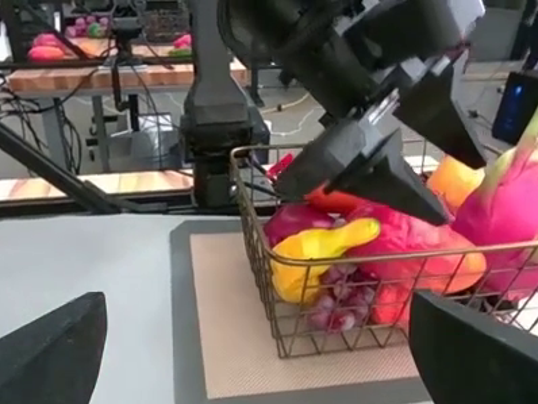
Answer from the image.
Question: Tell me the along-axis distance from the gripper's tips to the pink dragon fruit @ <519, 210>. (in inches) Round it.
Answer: Around 8 inches forward.

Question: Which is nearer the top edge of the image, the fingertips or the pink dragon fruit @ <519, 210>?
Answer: The pink dragon fruit @ <519, 210> is nearer the top of the image than the fingertips.

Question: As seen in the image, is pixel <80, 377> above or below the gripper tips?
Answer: In the image, pixel <80, 377> is below the gripper tips.

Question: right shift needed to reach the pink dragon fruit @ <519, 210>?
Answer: Yes

